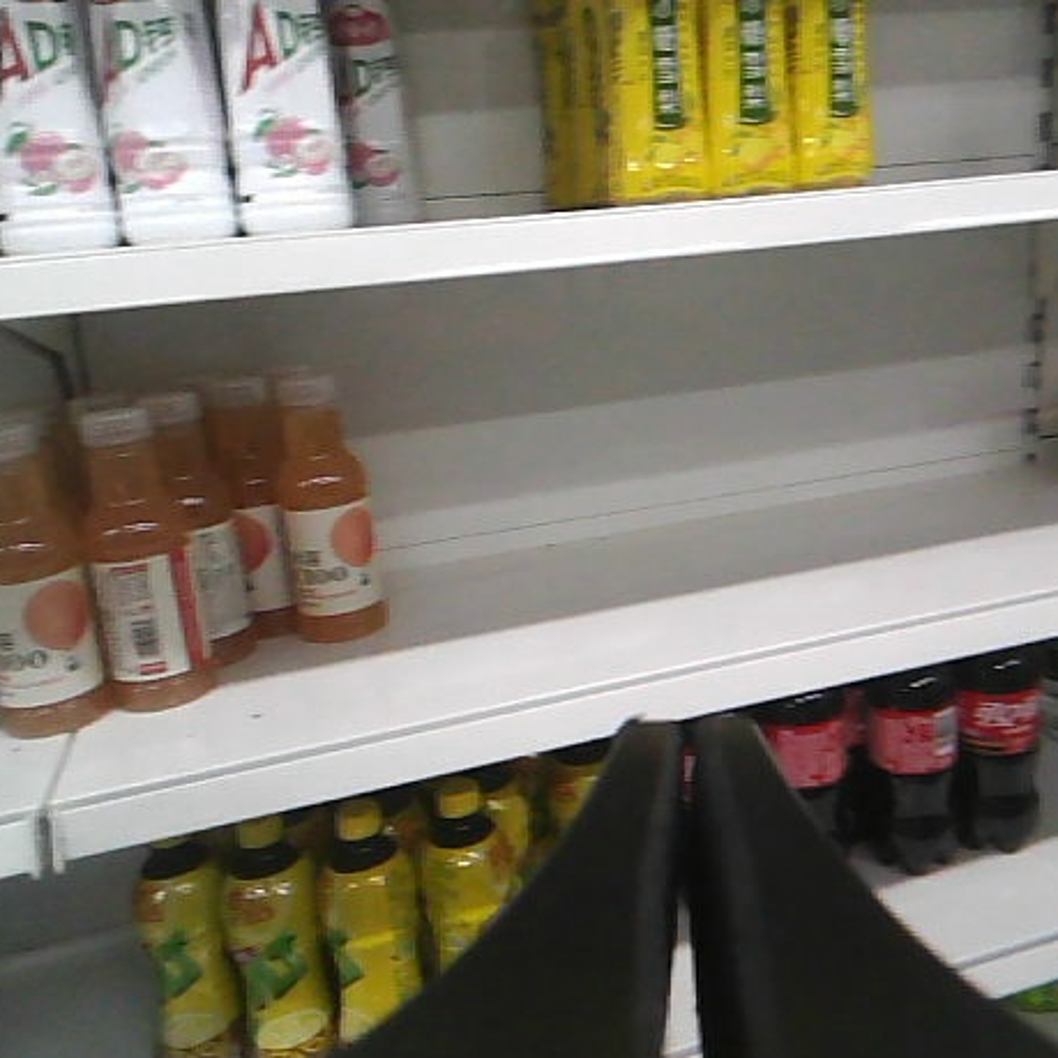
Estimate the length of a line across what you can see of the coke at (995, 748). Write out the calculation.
Actual span: about 6.6 cm
Edges: (963, 748), (1036, 750)
Span in pixels = sqrt((1036 - 963)^2 + (750 - 748)^2) = 73 px
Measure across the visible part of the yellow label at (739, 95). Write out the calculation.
Actual span: about 5.6 cm
Edges: (707, 98), (787, 93)
Span in pixels = sqrt((787 - 707)^2 + (98 - 93)^2) = 80 px
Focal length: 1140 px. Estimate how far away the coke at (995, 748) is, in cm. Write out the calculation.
Distance = focal length * actual span / span in pixels = 1140 * 6.6 / 73 = 103.1 cm
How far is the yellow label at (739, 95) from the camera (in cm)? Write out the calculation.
Distance = focal length * actual span / span in pixels = 1140 * 5.6 / 80 = 79.8 cm
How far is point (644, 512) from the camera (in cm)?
107.4
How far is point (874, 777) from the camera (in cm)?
100.0
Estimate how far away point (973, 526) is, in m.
1.002
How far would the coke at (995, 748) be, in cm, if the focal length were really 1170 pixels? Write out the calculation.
Distance = focal length * actual span / span in pixels = 1170 * 6.6 / 73 = 105.8 cm
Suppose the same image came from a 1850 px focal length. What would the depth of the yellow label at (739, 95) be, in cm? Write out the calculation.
Distance = focal length * actual span / span in pixels = 1850 * 5.6 / 80 = 129.5 cm
